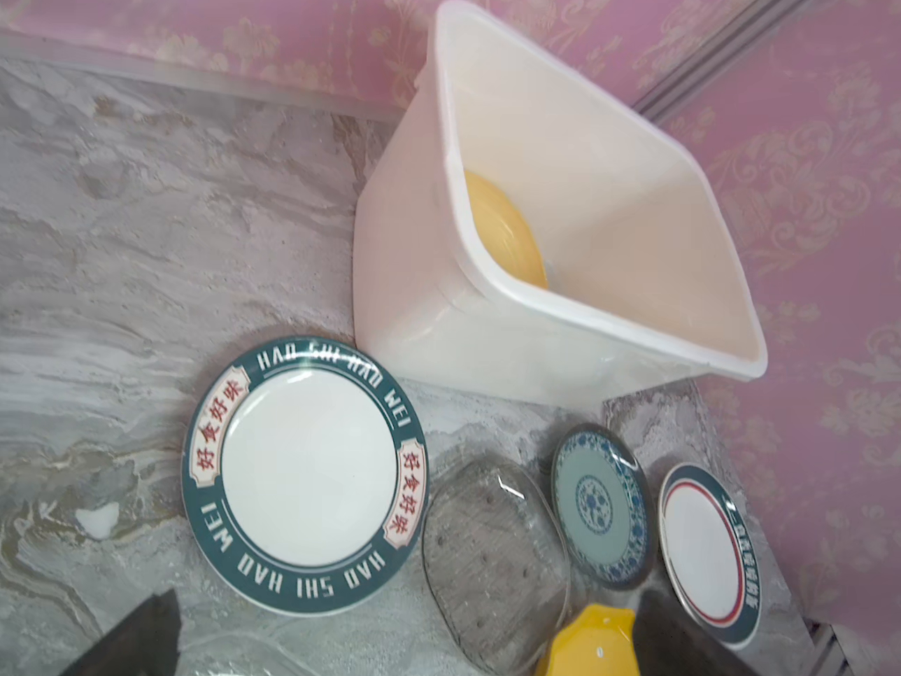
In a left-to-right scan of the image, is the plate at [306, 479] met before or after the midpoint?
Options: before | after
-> before
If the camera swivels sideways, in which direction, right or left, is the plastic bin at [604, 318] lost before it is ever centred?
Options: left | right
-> left
